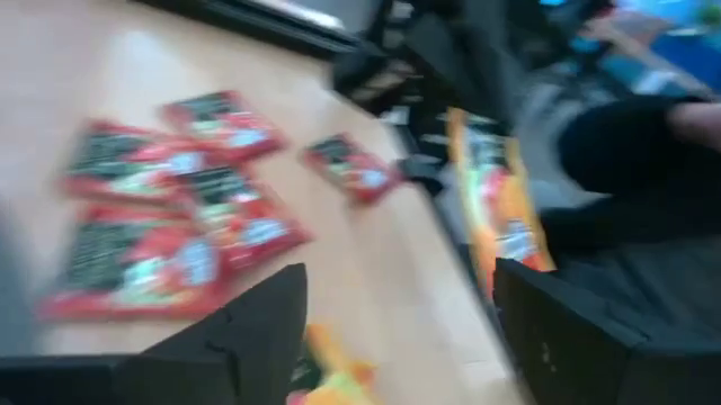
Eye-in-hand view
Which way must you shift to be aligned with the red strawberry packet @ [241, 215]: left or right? Left
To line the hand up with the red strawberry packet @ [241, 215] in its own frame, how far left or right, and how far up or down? Left 88 millimetres and down 28 millimetres
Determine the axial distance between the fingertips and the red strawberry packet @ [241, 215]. 117 millimetres
